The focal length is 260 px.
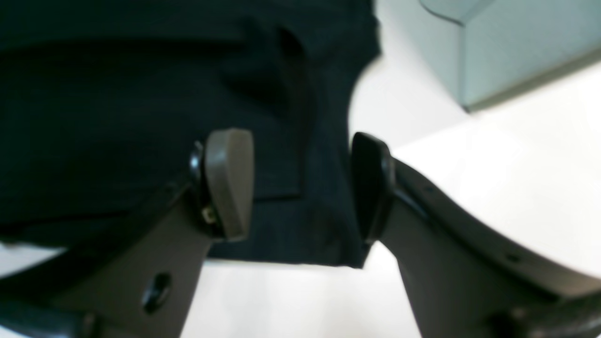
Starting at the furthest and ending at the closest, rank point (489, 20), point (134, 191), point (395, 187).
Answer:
point (489, 20) > point (134, 191) > point (395, 187)

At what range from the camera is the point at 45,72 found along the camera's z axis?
0.161 meters

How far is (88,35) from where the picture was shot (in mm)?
172

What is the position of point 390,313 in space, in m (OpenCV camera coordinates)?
(0.067, 0.109, 0.194)

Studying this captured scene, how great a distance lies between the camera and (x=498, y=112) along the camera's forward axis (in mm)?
273

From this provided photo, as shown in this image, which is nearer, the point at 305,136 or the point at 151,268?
the point at 151,268

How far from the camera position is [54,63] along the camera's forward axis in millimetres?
163

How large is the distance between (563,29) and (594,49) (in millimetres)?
28

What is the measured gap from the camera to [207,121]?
18.3 cm

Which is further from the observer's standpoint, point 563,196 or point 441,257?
point 563,196

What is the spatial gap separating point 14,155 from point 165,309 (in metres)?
0.158

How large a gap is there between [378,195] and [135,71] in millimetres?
183

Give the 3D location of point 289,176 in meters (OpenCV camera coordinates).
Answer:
(-0.009, 0.005, 0.192)

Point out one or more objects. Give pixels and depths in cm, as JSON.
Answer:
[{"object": "T-shirt", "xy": [117, 93], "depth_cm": 17.0}, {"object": "pale grey box", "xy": [516, 47], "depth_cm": 21.3}]

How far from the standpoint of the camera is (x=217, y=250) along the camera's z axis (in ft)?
0.552

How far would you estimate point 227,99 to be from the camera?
0.191 metres

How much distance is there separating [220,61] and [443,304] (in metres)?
0.199

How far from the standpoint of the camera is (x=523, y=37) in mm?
210
